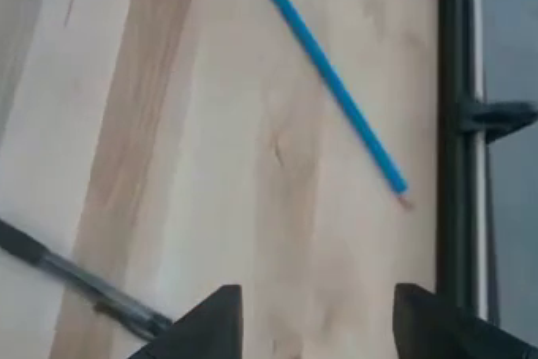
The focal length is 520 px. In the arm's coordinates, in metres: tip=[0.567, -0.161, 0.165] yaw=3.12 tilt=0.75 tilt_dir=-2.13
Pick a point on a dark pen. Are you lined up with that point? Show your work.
Dark pen: pixel (138, 318)
Where the gripper would land if lowered vertically: (144, 329)
Gap right in the picture ≈ -0.004 m
Gap up in the picture ≈ 0.005 m
Picture right, in the arm's axes = (cos(yaw), sin(yaw)) = (cos(3.12), sin(3.12)) = (-1.000, 0.022)
Picture up, in the arm's axes = (-sin(yaw), cos(yaw)) = (-0.022, -1.000)
Move = gap right × picture right + gap up × picture up = -0.004 × (-1.000, 0.022) + 0.005 × (-0.022, -1.000) = (0.004, -0.005) m
Target = tip + move = (0.567, -0.161) + (0.004, -0.005) = (0.571, -0.166) m
Length of the move = √(0.004² + (-0.005)²) = 0.006 m
Lined up (within 0.02 m)? 0.006 < 0.02, so yes
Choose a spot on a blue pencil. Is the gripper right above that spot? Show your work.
Blue pencil: pixel (399, 185)
Where the gripper would land if lowered vertically: (144, 329)
Gap right in the picture ≈ 0.160 m
Gap up in the picture ≈ 0.096 m
Picture right, in the arm's axes = (cos(yaw), sin(yaw)) = (cos(3.12), sin(3.12)) = (-1.000, 0.022)
Picture up, in the arm's axes = (-sin(yaw), cos(yaw)) = (-0.022, -1.000)
Move = gap right × picture right + gap up × picture up = 0.160 × (-1.000, 0.022) + 0.096 × (-0.022, -1.000) = (-0.162, -0.092) m
Target = tip + move = (0.567, -0.161) + (-0.162, -0.092) = (0.405, -0.253) m
Length of the move = √((-0.162)² + (-0.092)²) = 0.186 m
Lined up (within 0.02 m)? 0.186 ≥ 0.02, so no
